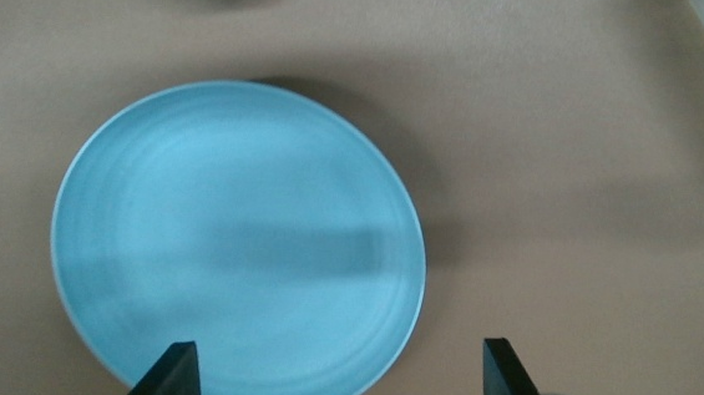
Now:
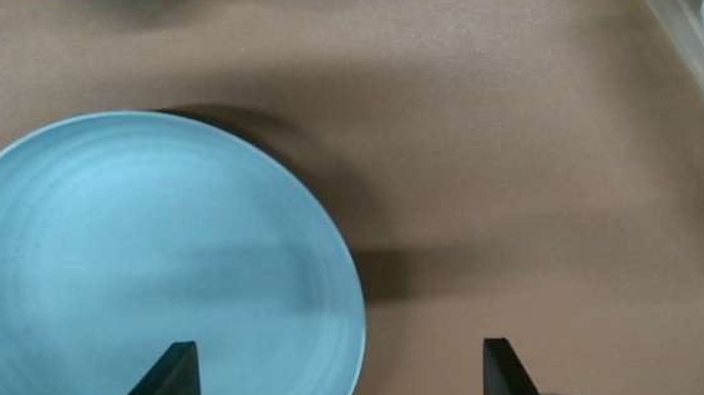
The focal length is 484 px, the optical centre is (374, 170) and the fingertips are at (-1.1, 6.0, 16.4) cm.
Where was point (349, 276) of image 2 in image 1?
[409, 236]
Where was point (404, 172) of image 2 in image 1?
[458, 137]
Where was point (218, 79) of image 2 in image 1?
[295, 54]
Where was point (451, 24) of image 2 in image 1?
[501, 2]
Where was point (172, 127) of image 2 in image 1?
[259, 96]
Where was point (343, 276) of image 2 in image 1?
[403, 236]
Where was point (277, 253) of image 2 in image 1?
[345, 217]
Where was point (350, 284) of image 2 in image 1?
[410, 244]
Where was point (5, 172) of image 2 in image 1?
[108, 139]
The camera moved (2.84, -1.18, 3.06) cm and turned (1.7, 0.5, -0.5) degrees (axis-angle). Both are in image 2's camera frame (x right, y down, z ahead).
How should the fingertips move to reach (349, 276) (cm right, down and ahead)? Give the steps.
Match in image 1: (409, 236)
Lens distortion: small
Without the rotation = (409, 236) rotated by (-1.7, -0.5, 0.5) degrees = (404, 251)
Disparity in x = 404 - 349 = 55 px
Pixels from centre = 404 - 374 = 30 px
Depth = (focal length * move right - pixels from centre * move ahead) / disparity = (484 * 2.84 - 30 * 3.06) / 55 = (1374.56 - 91.8) / 55 = 1282.76 / 55 = 23.3 cm
Right of the camera = (x - centre x) * depth / focal length = (349 - 374) * 23.3 / 484 = -1.2 cm
Down from the camera = (y - centre y) * depth / focal length = (276 - 170) * 23.3 / 484 = 5.1 cm
Offset = (right, down, depth) - fingertips = (-1.2, 5.1, 23.3) - (-1.1, 6.0, 16.4) = (-0.1, -0.9, 6.9) cm
Between the fingers? no
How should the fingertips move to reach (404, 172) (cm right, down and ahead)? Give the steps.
Match in image 1: (458, 137)
Lens distortion: small
Without the rotation = (458, 137) rotated by (-1.7, -0.5, 0.5) degrees = (454, 152)
Disparity in x = 454 - 404 = 50 px
Pixels from centre = 454 - 374 = 80 px
Depth = (focal length * move right - pixels from centre * move ahead) / disparity = (484 * 2.84 - 80 * 3.06) / 50 = (1374.56 - 244.8) / 50 = 1129.76 / 50 = 22.6 cm
Right of the camera = (x - centre x) * depth / focal length = (404 - 374) * 22.6 / 484 = 1.4 cm
Down from the camera = (y - centre y) * depth / focal length = (172 - 170) * 22.6 / 484 = 0.1 cm
Offset = (right, down, depth) - fingertips = (1.4, 0.1, 22.6) - (-1.1, 6.0, 16.4) = (2.5, -5.9, 6.2) cm
Between the fingers? no
